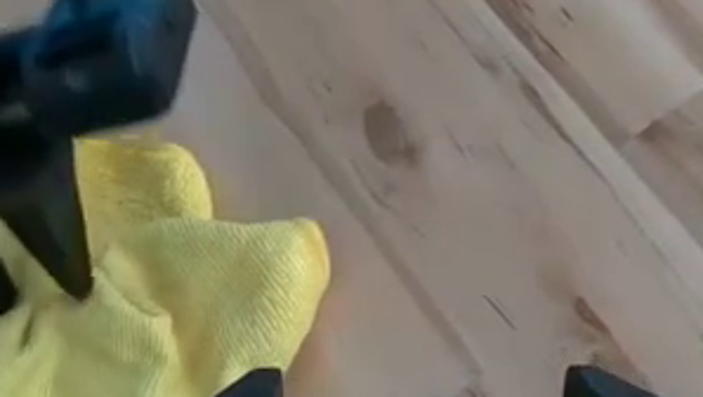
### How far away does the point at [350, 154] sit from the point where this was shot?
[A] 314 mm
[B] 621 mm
[A] 314 mm

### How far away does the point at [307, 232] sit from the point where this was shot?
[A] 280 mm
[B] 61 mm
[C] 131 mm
[A] 280 mm

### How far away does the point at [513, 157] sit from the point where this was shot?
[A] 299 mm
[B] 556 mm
[A] 299 mm

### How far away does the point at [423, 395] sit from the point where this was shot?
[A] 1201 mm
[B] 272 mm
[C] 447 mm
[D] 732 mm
[B] 272 mm

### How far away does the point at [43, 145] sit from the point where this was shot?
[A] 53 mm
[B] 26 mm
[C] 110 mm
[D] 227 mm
[D] 227 mm

